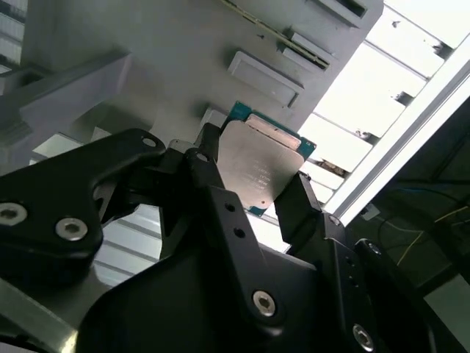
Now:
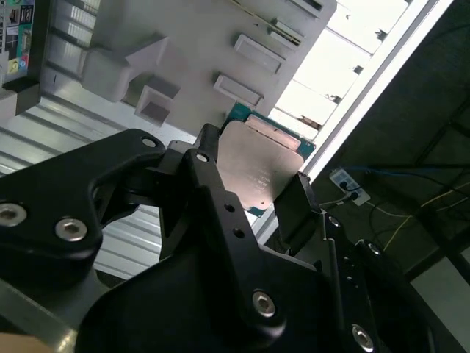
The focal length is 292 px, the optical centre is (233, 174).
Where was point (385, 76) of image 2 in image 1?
[445, 109]
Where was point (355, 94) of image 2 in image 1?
[399, 133]
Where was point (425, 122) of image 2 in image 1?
[441, 133]
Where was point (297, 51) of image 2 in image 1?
[322, 76]
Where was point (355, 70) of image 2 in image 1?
[399, 99]
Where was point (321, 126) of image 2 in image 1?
[348, 173]
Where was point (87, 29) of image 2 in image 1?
[14, 42]
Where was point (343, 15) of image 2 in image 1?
[389, 21]
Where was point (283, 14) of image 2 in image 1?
[301, 21]
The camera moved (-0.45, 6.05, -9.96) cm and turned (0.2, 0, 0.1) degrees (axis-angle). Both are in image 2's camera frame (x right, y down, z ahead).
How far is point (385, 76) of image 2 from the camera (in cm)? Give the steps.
Match in image 1: (445, 109)
Lens distortion: small
With the camera's turn undone = (445, 109) rotated by (-0.2, 0, -0.1) degrees = (445, 110)
Disparity in x = 445 - 385 = 60 px
Pixels from centre = 445 - 233 = 212 px
Depth = (focal length * move right - pixels from centre * move ahead) / disparity = (292 * (-0.45) - 212 * (-9.96)) / 60 = (-131.4 - (-2111.52)) / 60 = 1980.12 / 60 = 33.0 cm
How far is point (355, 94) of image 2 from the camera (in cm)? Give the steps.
Match in image 1: (399, 133)
Lens distortion: small
With the camera's turn undone = (399, 133) rotated by (-0.2, 0, -0.1) degrees = (399, 134)
Disparity in x = 399 - 355 = 44 px
Pixels from centre = 399 - 233 = 166 px
Depth = (focal length * move right - pixels from centre * move ahead) / disparity = (292 * (-0.45) - 166 * (-9.96)) / 44 = (-131.4 - (-1653.36)) / 44 = 1521.96 / 44 = 34.6 cm
